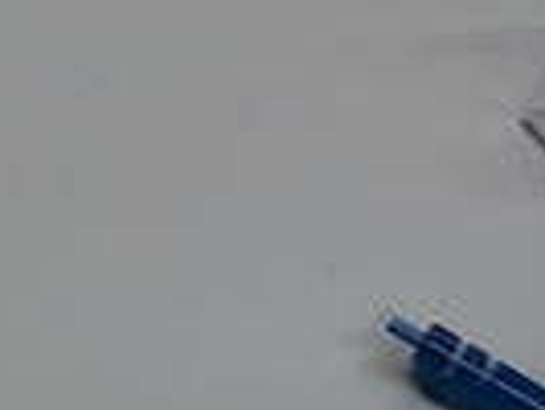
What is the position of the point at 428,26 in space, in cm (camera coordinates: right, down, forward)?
(6.1, -7.0, 35.0)

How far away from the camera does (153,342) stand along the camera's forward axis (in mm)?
216

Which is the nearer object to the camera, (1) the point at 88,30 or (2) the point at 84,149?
(2) the point at 84,149

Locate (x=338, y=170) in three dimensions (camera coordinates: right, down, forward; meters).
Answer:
(0.020, -0.011, 0.276)

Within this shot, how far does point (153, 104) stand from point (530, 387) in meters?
0.14

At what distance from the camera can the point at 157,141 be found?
10.53 inches

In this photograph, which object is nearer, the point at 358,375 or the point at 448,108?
the point at 358,375

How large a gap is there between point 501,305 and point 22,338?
13.0 cm

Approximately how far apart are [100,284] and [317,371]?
59mm

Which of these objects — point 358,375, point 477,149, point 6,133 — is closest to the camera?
point 358,375

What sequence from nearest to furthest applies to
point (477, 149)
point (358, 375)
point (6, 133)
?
point (358, 375), point (6, 133), point (477, 149)

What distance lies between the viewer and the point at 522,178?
0.29m

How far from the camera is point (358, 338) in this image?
0.23 m

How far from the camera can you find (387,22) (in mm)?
345

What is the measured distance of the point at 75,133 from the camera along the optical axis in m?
0.26

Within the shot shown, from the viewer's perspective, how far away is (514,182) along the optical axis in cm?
29.1

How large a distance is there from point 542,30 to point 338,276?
179mm

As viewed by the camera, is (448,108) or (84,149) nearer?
(84,149)

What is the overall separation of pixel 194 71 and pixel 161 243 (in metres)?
0.08

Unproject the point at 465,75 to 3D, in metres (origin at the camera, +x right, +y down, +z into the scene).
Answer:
(0.071, -0.048, 0.330)

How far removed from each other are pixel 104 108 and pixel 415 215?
0.330 ft

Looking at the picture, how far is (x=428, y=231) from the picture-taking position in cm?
26.5

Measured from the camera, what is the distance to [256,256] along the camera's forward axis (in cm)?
24.4
